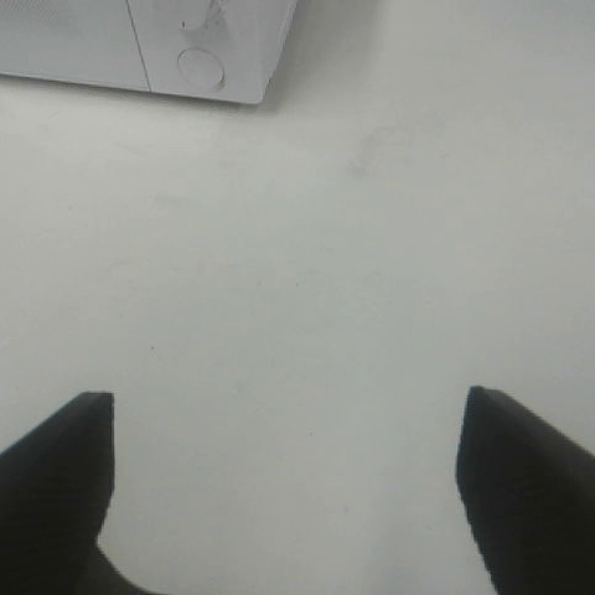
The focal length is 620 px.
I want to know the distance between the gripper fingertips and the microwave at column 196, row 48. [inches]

15.4 inches.

